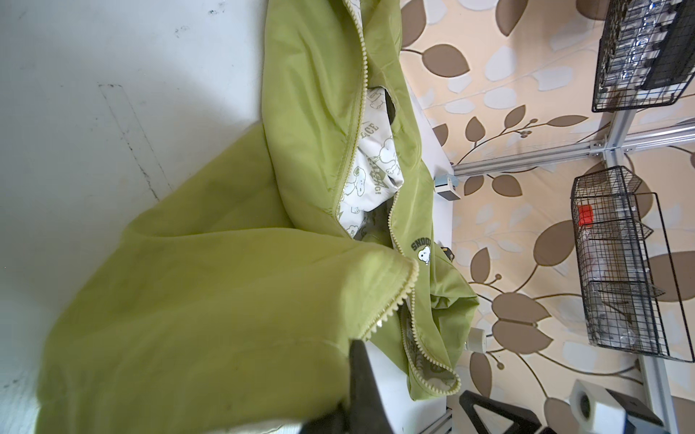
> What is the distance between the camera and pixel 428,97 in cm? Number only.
65.1
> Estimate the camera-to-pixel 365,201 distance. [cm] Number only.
32.8
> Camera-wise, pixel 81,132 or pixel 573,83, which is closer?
pixel 81,132
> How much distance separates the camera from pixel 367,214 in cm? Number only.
36.7
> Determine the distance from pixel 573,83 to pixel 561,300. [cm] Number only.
51.1
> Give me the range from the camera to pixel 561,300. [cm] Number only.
65.2
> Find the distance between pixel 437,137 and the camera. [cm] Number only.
78.7
